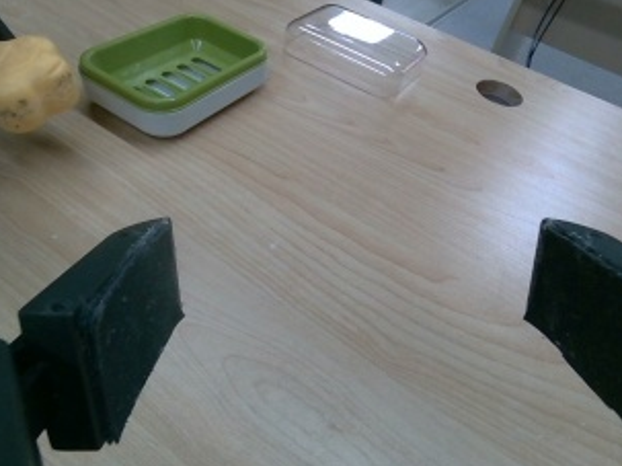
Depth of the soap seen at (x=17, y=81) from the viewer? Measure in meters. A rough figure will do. It's about 0.25 m away.
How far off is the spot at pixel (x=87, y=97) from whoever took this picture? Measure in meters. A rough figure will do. About 0.36 m from the camera.
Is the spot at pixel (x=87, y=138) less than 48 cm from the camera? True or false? true
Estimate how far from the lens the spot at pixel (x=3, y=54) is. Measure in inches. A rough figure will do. It's roughly 10 in from the lens.
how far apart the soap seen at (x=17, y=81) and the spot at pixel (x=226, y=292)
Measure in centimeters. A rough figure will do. Somewhere around 17 cm.
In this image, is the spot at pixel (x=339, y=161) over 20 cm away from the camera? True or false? true
